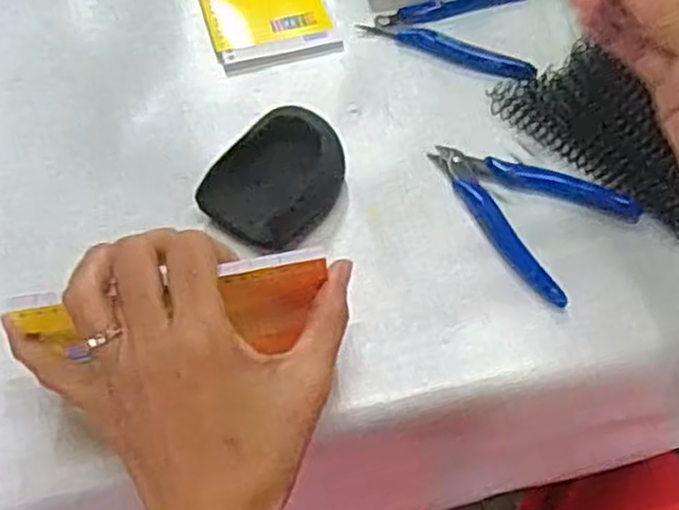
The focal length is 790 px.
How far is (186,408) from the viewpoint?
1.057 feet

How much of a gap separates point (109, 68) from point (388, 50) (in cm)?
17.8

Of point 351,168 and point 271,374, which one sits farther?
point 351,168

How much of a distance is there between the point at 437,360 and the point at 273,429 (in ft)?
0.353

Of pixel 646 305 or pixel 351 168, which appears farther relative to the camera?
pixel 351 168

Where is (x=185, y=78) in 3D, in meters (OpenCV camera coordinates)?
(-0.096, -0.112, 0.505)

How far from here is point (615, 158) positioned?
45.7cm

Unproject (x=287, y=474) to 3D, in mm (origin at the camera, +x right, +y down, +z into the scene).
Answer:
(-21, 90, 333)

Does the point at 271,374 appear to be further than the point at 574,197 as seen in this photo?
No

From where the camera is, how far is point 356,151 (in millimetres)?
477

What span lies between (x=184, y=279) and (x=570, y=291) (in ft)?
0.699

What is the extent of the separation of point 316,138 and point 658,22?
0.708 ft

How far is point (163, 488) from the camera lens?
1.064 ft

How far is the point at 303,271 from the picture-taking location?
35.5 centimetres

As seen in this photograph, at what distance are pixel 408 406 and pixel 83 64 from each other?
30.0 centimetres

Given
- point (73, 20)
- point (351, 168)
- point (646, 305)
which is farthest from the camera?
point (73, 20)

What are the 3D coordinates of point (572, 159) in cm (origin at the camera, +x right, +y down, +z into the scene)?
(14.1, -5.8, 46.4)

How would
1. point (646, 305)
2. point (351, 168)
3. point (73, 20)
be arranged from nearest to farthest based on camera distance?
point (646, 305)
point (351, 168)
point (73, 20)

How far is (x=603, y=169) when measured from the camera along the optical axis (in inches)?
18.02

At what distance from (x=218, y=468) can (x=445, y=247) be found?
0.594 feet

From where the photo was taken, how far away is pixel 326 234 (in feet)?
1.466

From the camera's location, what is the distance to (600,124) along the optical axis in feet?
1.526

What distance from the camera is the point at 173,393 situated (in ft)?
1.061
